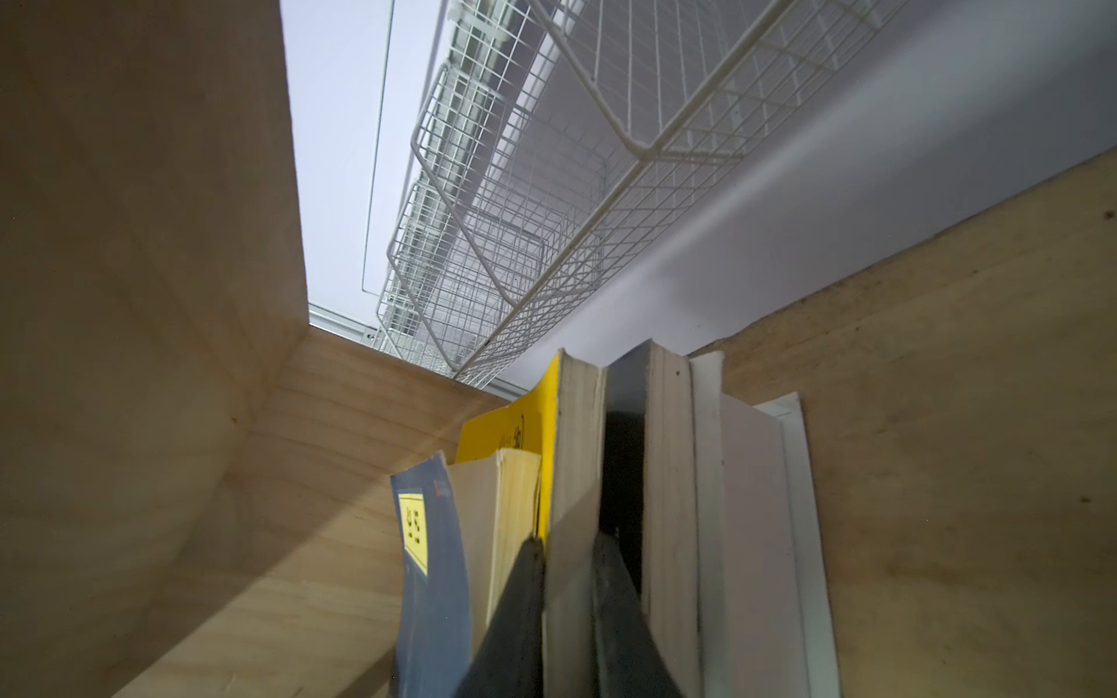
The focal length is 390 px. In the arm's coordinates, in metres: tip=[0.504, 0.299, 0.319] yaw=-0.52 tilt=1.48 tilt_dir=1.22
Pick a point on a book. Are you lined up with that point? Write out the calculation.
Book: at (552, 423)
Spot straight below the gripper: (789, 621)
Offset right in the image ≈ 0.024 m (measured parallel to the ground, though from here the point appears left of the landing spot)
Offset up in the image ≈ 0.016 m
Image right, in the arm's axes = (cos(yaw), sin(yaw)) = (cos(-0.52), sin(-0.52)) = (0.868, -0.497)
Image up, in the arm's axes = (-sin(yaw), cos(yaw)) = (0.497, 0.868)
Move = offset right * image right + offset up * image up = 0.024 * (0.868, -0.497) + 0.016 * (0.497, 0.868) = (0.029, 0.002) m
New position = tip + move = (0.504, 0.299) + (0.029, 0.002) = (0.533, 0.301) m
Distance to move = sqrt(0.029^2 + 0.002^2) = 0.029 m
Lined up (within 0.02 m)? 0.029 >= 0.02, so no
